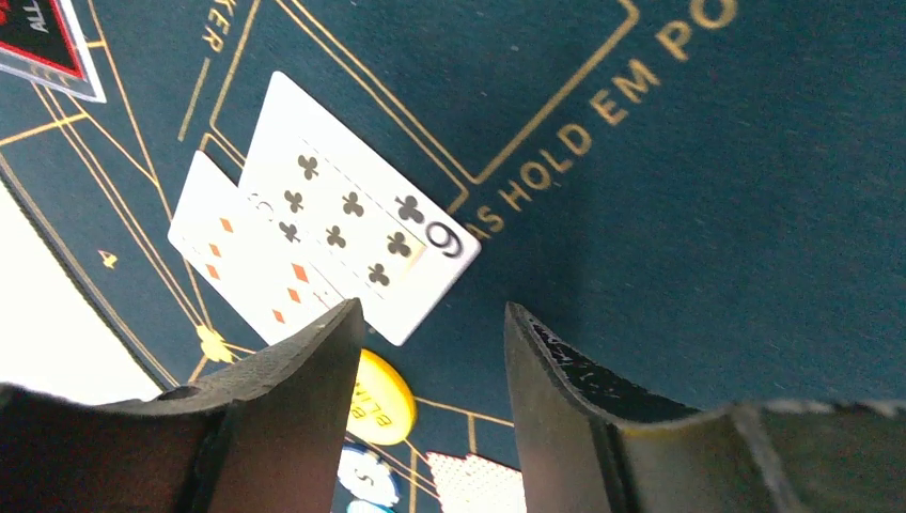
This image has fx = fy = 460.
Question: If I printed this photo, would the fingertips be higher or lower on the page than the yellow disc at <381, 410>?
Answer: Higher.

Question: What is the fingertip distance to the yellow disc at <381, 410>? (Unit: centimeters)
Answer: Around 7.0 cm.

